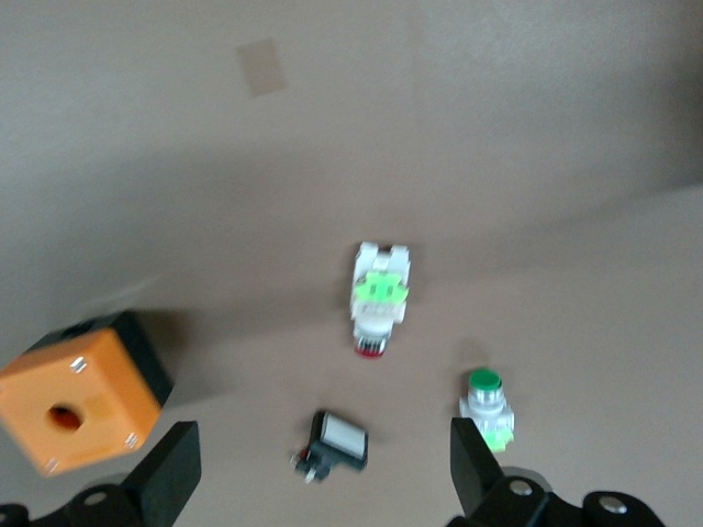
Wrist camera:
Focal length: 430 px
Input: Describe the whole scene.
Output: A few electrical-looking parts are spread out on a plain greyish-beige surface, seen from above. There is an orange and black box with a round hole, two push-button-like parts with pale bodies, and a small dark part with a light rectangular face. The black jaws of a gripper reach in from the bottom edge.
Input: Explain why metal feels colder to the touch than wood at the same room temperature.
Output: Metal conducts heat away from your skin faster than wood does.
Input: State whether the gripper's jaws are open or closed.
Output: Open, spread apart
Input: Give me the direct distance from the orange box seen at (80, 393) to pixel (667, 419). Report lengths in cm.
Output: 47.3 centimeters.
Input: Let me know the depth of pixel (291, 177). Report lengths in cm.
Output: 28.5 centimeters.
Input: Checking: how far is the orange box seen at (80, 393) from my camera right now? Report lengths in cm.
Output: 26.4 centimeters.
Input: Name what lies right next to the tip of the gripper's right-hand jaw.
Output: A push button with a green cap and a pale body is next to the tip of the right-hand jaw.
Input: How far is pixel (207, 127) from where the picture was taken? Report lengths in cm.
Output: 27.0 centimeters.
